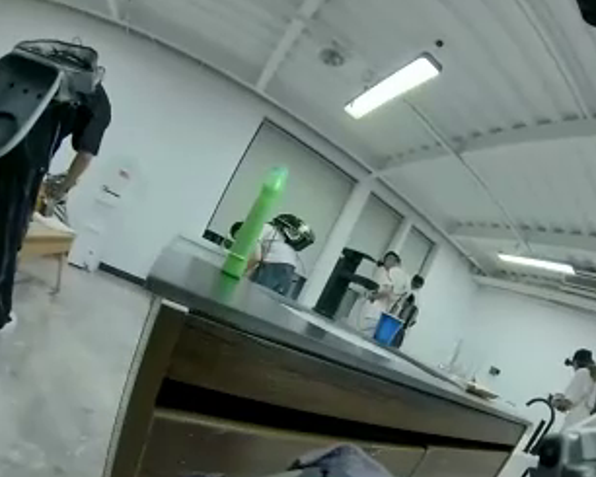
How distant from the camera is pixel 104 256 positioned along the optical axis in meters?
3.11

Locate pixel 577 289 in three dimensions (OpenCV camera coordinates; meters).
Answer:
(4.029, 0.445, 3.260)

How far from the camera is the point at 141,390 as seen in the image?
0.18 m

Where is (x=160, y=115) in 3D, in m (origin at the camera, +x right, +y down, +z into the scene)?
(-1.575, -1.491, 3.400)

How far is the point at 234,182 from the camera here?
12.554 feet

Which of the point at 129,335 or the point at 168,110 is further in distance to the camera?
the point at 168,110

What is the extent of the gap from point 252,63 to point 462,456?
4071 mm

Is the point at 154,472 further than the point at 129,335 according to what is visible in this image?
No

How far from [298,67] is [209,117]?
3.921 ft

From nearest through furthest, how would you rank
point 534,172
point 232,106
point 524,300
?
point 534,172, point 232,106, point 524,300

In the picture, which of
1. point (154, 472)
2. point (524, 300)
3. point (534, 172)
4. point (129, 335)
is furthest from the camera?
point (524, 300)

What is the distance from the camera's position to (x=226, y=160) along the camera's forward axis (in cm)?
373.9

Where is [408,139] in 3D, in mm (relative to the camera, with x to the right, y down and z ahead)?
(1280, -1233, 3507)

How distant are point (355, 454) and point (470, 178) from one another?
155.93 inches

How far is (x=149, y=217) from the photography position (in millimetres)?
3331

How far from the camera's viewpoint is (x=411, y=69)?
207.9 cm

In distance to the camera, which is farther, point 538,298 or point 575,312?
point 538,298

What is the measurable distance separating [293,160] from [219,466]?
413.2 cm

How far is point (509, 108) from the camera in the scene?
2223 mm

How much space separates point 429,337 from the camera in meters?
4.71

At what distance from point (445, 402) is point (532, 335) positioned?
16.849 ft

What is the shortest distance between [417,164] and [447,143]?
0.74 metres

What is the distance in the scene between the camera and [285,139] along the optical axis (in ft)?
13.42
